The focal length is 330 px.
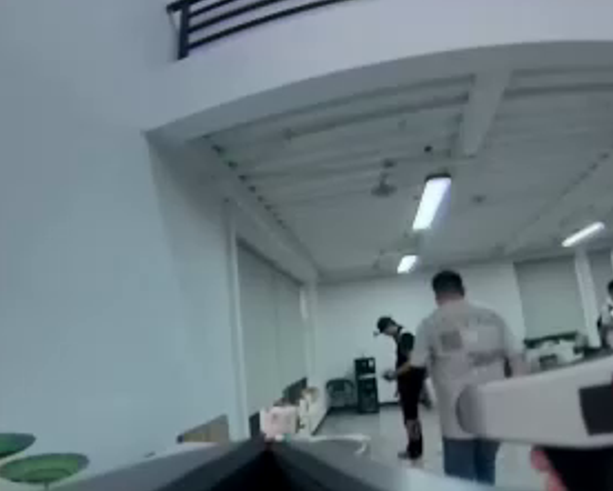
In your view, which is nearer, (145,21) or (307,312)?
(145,21)

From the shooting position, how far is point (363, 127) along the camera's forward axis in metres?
2.429

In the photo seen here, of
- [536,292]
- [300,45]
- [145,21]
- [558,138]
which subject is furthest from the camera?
[536,292]

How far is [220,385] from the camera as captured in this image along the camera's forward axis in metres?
2.127

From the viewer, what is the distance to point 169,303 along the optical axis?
5.578ft

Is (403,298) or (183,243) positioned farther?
(403,298)

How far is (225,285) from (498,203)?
3369 mm

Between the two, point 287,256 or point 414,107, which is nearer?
point 414,107

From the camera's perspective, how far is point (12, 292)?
79.7cm

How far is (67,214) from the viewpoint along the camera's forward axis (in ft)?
3.585

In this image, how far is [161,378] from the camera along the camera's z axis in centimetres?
147.8

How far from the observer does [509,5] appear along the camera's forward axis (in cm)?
142.7

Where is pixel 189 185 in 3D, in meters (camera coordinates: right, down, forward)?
(-0.791, -0.424, 2.194)

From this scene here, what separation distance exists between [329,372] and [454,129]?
5061mm

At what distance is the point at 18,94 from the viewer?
0.901 m

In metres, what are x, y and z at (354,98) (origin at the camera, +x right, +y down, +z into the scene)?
(0.320, -0.950, 2.112)

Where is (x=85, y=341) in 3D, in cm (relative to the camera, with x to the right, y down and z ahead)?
(-83.6, 35.6, 106.6)

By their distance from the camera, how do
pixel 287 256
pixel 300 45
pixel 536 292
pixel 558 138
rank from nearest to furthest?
pixel 300 45 → pixel 558 138 → pixel 287 256 → pixel 536 292

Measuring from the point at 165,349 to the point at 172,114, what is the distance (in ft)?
4.211

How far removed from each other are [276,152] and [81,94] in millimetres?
1582

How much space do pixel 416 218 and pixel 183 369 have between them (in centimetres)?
271.6

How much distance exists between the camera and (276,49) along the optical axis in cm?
163.8

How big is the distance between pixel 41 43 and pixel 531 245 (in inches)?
273.96
